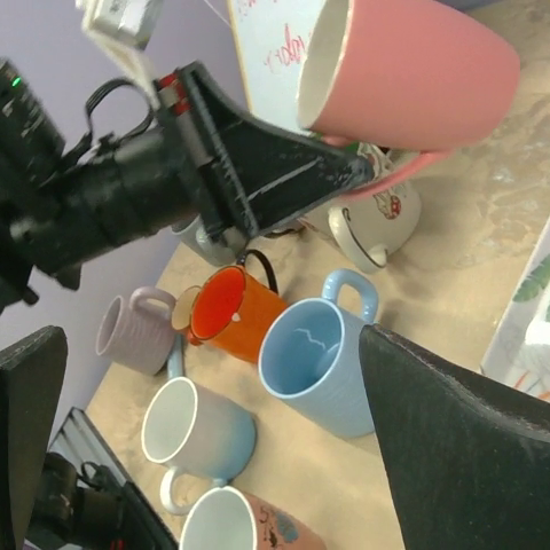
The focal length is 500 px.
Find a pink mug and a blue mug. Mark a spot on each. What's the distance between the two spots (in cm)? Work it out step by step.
Pink mug: at (409, 75), depth: about 24.7 cm
Blue mug: at (324, 395), depth: about 38.3 cm
Gap in the image plane: about 19.1 cm
Depth gap = 38.3 - 24.7 = 13.6 cm
Straight-line distance = sqrt(gap in the image plane^2 + depth gap^2) = sqrt(19.1^2 + 13.6^2) = 23.4 cm
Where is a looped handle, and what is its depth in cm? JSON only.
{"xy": [253, 252], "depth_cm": 57.2}
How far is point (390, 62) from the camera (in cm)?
24.2
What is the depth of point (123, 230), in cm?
28.8
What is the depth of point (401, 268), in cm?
48.3
